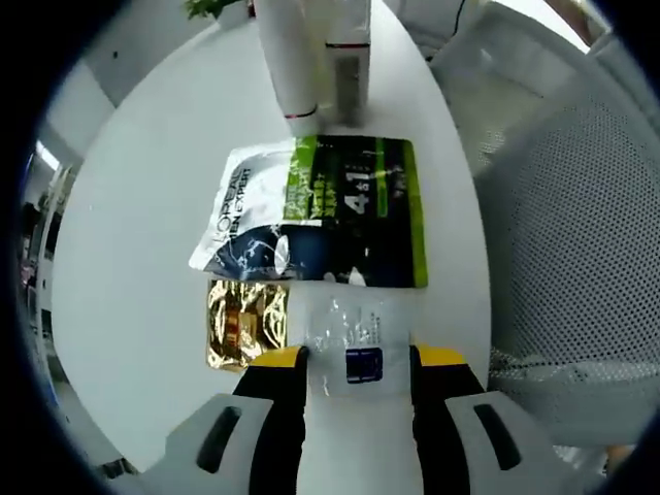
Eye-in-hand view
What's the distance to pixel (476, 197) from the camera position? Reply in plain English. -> Depth: 5.9 in.
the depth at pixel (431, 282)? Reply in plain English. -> About 5.3 in from the camera.
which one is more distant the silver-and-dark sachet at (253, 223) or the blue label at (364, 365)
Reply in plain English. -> The silver-and-dark sachet is deeper.
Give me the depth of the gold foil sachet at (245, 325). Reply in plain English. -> It's about 5.0 in away.
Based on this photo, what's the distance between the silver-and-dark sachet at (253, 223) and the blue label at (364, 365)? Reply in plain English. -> Looks like 4.7 in.
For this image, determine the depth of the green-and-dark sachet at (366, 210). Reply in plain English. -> Estimated at 5.6 in.
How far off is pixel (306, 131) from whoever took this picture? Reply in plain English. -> Close to 5.9 in.
